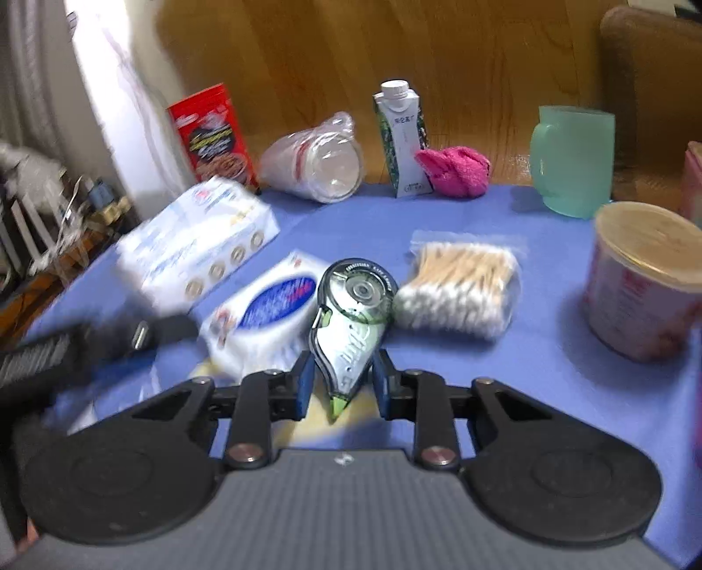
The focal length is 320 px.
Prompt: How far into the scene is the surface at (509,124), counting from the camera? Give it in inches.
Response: 13.1 in.

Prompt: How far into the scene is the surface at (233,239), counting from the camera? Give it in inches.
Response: 10.8 in.

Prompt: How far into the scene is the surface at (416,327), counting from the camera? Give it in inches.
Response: 6.8 in.

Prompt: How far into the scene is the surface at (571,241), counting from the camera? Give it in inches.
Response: 8.1 in.

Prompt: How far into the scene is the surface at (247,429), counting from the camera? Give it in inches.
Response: 2.5 in.

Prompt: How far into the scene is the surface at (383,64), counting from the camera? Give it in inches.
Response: 14.2 in.

